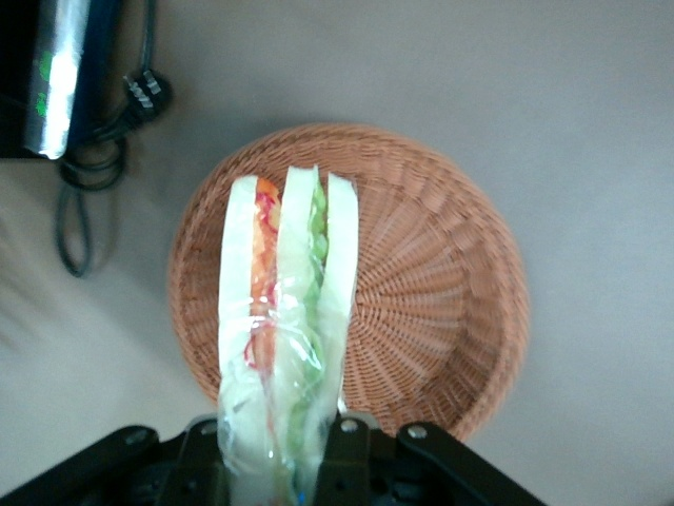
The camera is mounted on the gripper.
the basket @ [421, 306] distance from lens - 34.9cm
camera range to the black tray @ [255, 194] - not found
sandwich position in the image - [284, 316]
